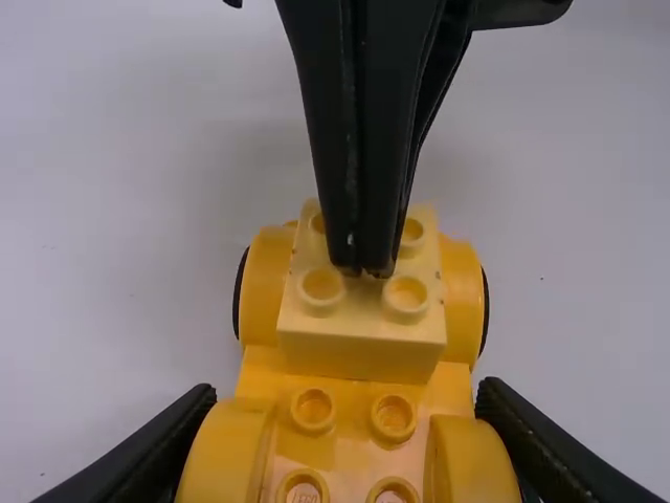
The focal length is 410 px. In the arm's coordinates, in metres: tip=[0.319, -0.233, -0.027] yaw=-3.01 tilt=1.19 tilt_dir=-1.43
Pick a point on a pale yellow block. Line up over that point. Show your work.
Pale yellow block: at (361, 333)
Where the gripper would land: (346, 403)
Error right in the image ~ 0.003 m
Error up in the image ~ 0.002 m
Image right, in the arm's axes = (cos(yaw), sin(yaw)) = (cos(-3.01), sin(-3.01)) = (-0.991, -0.131)
Image up, in the arm's axes = (-sin(yaw), cos(yaw)) = (0.131, -0.991)
Move = error right * image right + error up * image up = 0.003 * (-0.991, -0.131) + 0.002 * (0.131, -0.991) = (-0.003, -0.002) m
Goal = tip + move = (0.319, -0.233) + (-0.003, -0.002) = (0.316, -0.235) m
Distance to move = sqrt((-0.003)**2 + (-0.002)**2) = 0.004 m
Lined up already (within 0.02 m)? 0.004 < 0.02, so yes
